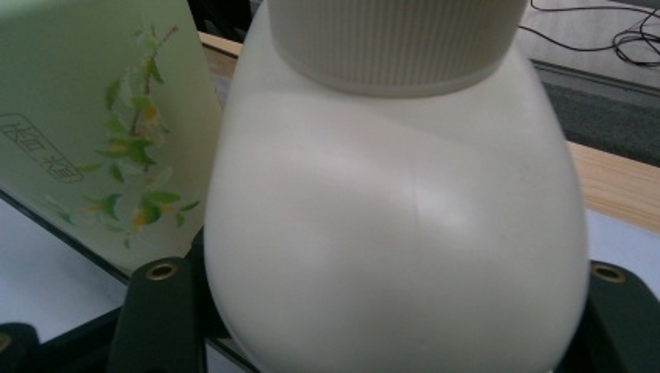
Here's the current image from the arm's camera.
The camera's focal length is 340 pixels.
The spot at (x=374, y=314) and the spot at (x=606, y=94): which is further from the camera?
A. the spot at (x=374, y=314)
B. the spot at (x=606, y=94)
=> B
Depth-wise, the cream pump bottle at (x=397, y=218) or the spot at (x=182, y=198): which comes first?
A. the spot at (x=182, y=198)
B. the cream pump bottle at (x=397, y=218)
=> B
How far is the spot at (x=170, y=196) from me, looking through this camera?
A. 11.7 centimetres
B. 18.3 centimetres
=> A
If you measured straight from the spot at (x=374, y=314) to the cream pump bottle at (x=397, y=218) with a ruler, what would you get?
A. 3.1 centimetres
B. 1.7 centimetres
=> B
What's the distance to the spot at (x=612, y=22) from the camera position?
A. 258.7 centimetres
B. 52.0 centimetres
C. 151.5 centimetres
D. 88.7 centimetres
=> C
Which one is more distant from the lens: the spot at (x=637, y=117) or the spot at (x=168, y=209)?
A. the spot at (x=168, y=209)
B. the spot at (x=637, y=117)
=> B
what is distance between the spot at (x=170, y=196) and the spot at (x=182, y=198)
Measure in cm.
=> 0.5 centimetres.
